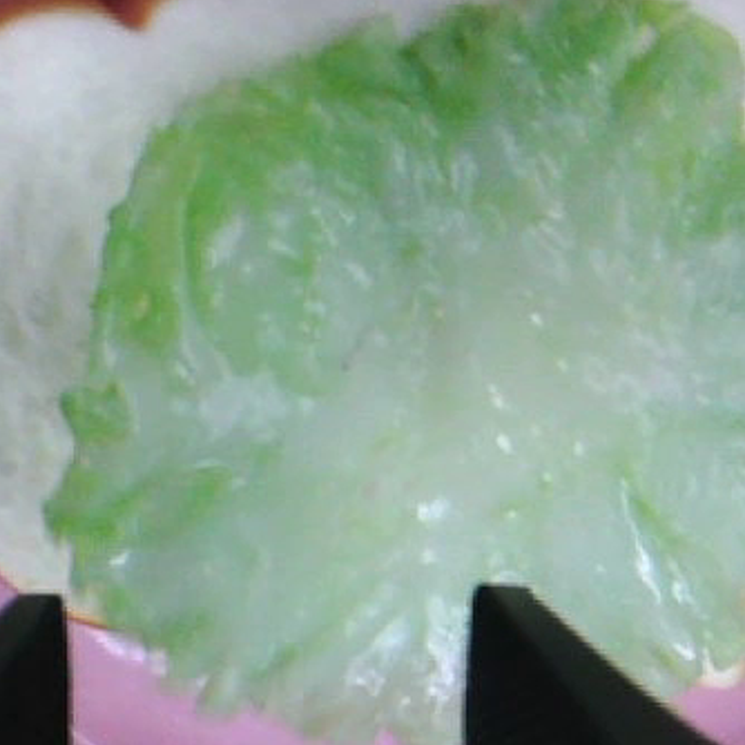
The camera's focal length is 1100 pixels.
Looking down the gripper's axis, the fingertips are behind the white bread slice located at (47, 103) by 0.045m.
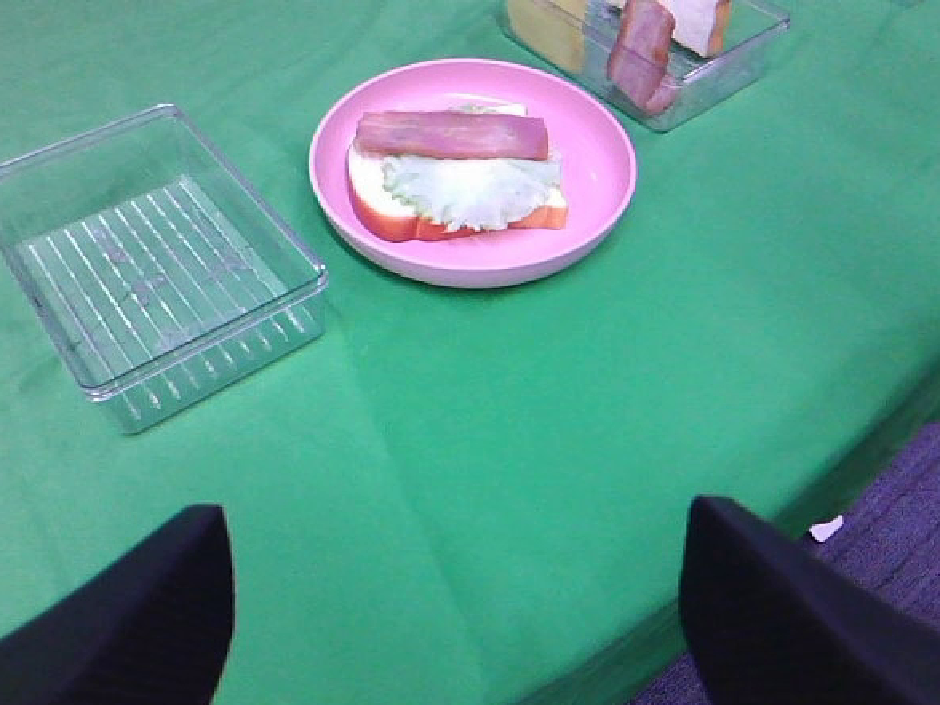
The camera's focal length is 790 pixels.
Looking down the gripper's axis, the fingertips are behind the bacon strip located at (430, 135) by 0.437m.
